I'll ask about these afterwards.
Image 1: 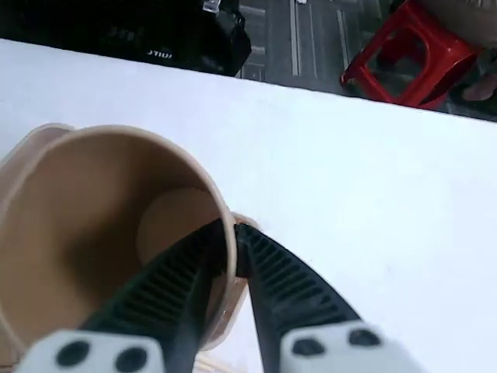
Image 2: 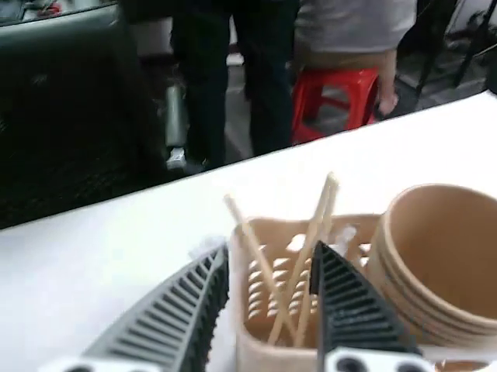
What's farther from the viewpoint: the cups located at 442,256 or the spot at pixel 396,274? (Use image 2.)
the cups located at 442,256
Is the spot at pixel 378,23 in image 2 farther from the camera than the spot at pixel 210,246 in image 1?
yep
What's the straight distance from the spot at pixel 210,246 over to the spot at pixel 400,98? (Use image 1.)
approx. 121.2 cm
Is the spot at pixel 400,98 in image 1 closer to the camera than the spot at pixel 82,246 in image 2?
nope
